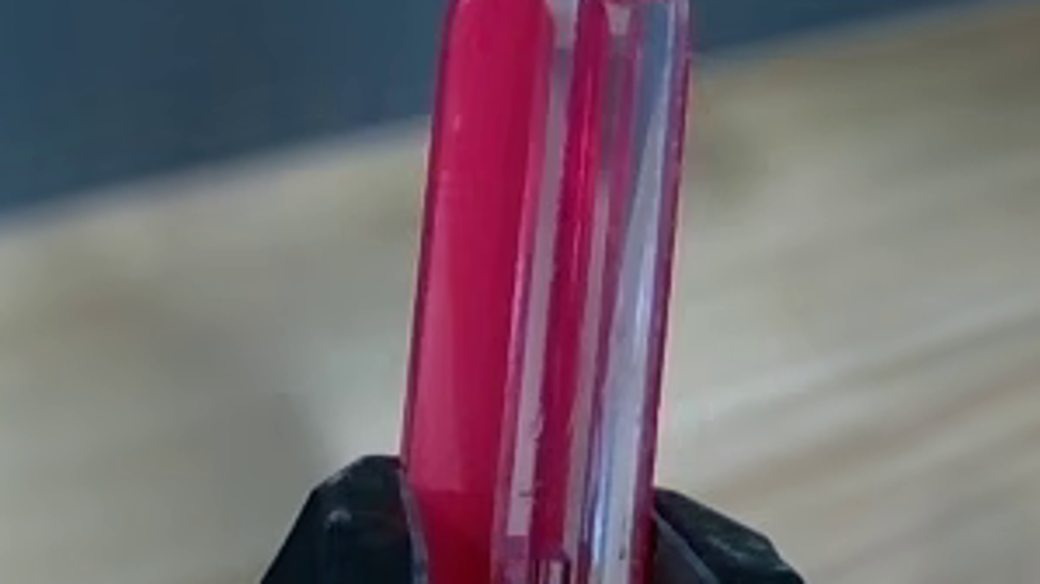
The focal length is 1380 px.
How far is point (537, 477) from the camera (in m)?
0.109
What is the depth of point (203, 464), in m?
0.321
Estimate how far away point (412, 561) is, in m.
0.104
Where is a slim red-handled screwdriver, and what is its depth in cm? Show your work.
Position in the image: (551, 245)
Edges: (405, 438), (651, 460)
Size in pixels = sqrt((651 - 405)^2 + (460 - 438)^2) = 247 px
Physical size: about 2.0 cm
Depth = focal length * physical size / size in pixels = 1380 * 2.0 / 247 = 11.2 cm
